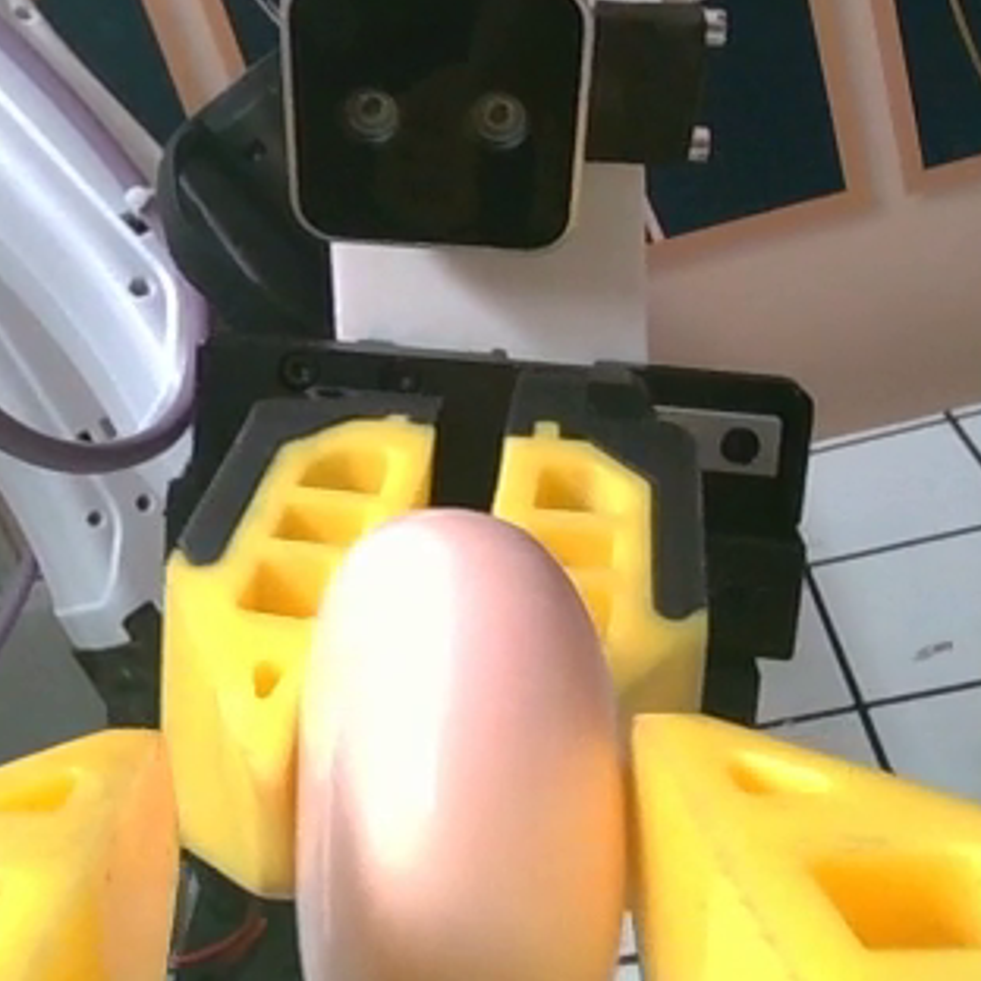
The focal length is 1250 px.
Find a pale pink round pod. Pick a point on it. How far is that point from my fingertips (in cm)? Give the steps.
Where the fingertips would meet: at (394, 785), depth ~ 9.3 cm
Pale pink round pod: at (463, 756), depth ~ 8.1 cm
Forward = object depth - fingertip depth = 8.1 - 9.3 = -1.2 cm
Right of the fingertips ~ 0.4 cm
Down from the fingertips ~ -0.6 cm
Straight-line distance = sqrt(forward**2 + right**2 + down**2) = sqrt((-1.2)**2 + 0.4**2 + (-0.6)**2) = 1.4 cm
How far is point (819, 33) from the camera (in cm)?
67.4
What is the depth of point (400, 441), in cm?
16.5
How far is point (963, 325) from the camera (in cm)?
72.2
